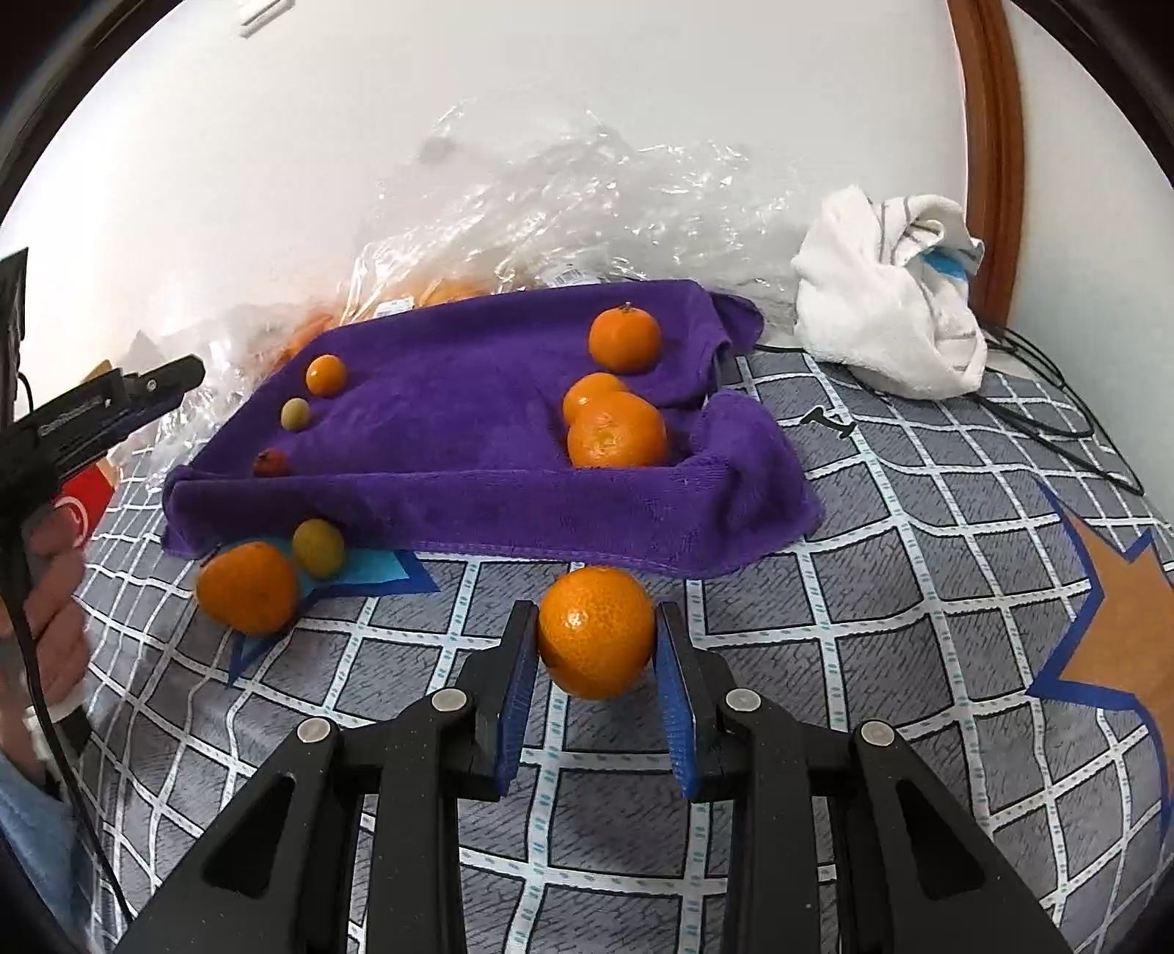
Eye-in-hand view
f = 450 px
[request] If the tangerine at column 596, row 632 tows the small orange fruit at column 325, row 375 behind it, which way is the pair heading in the image, left or right?
[reply] Right
[request] Looking through the camera, which side of the tangerine at column 596, row 632 does the small orange fruit at column 325, row 375 sit on, right or left?
[reply] Left
[request] If the only one of the small orange fruit at column 325, row 375 and the tangerine at column 596, row 632 left unmoved is the one nearest the lens, is the tangerine at column 596, row 632 left unmoved?
[reply] Yes
[request] If a grayscale depth render shows close things white and distant things black, which would be whiter, the tangerine at column 596, row 632 or the green fruit at column 318, row 547?
[reply] The tangerine
